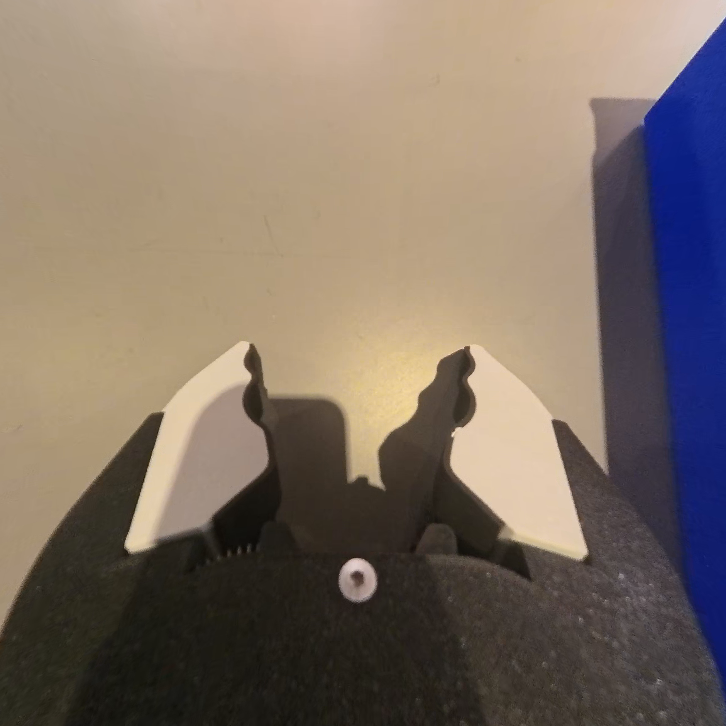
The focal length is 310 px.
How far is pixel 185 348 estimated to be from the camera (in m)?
0.142

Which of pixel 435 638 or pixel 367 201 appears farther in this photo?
pixel 367 201

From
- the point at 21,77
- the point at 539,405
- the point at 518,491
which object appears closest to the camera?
the point at 518,491

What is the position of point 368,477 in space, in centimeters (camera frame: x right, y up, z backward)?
(0.3, -4.9, -13.3)

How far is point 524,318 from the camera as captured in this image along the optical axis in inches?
5.77

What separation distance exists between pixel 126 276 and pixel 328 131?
124 millimetres

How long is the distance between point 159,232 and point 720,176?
0.779 ft

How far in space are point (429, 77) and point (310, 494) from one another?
0.221 m

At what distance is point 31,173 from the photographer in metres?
0.155

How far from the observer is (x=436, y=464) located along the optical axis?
0.135 meters

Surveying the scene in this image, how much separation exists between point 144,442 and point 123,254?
119 millimetres

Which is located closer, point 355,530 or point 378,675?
point 378,675

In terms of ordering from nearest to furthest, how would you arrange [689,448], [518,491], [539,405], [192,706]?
[192,706]
[518,491]
[539,405]
[689,448]

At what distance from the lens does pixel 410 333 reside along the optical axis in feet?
0.474

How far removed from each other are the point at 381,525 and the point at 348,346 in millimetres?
78

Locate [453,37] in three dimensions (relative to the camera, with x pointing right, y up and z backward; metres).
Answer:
(0.050, 0.179, -0.173)

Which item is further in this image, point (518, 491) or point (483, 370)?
point (483, 370)

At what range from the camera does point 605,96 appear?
6.61 inches

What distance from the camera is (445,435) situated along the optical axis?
5.39 inches

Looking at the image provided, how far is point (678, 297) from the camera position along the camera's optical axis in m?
0.136

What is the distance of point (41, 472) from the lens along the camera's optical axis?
0.430 ft

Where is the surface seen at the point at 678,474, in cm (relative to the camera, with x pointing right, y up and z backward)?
(13.4, -4.8, -13.3)

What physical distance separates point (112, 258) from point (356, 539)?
0.563 ft
